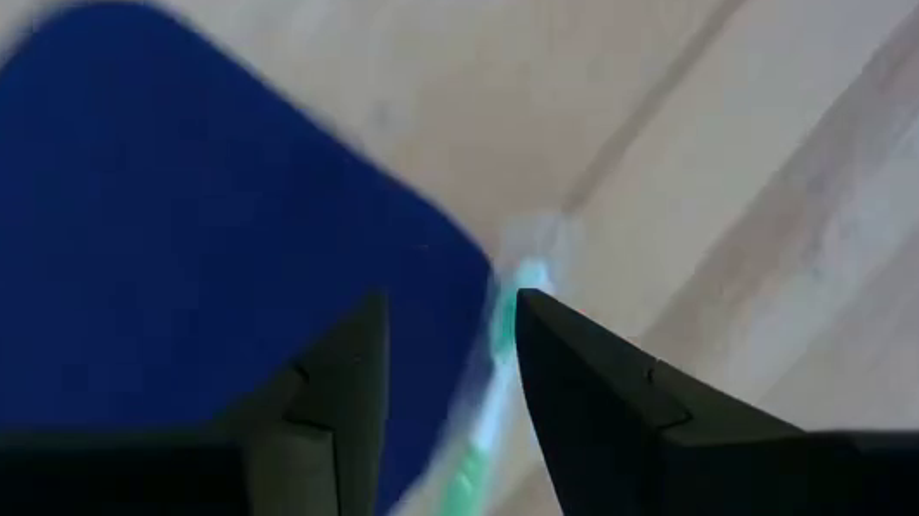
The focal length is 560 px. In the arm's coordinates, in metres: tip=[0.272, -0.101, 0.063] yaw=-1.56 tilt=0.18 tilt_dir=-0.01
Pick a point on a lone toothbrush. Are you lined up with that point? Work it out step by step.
Lone toothbrush: pixel (494, 392)
Spot straight below the gripper: (428, 235)
Error right in the image ≈ 0.021 m
Error up in the image ≈ -0.054 m
Image right, in the arm's axes = (cos(yaw), sin(yaw)) = (cos(-1.56), sin(-1.56)) = (0.011, -1.000)
Image up, in the arm's axes = (-sin(yaw), cos(yaw)) = (1.000, 0.011)
Move = error right × image right + error up × image up = 0.021 × (0.011, -1.000) + (-0.054) × (1.000, 0.011) = (-0.054, -0.022) m
Goal = tip + move = (0.272, -0.101) + (-0.054, -0.022) = (0.218, -0.123) m
Distance to move = √((-0.054)² + (-0.022)²) = 0.058 m
Lined up (within 0.02 m)? 0.058 ≥ 0.02, so no
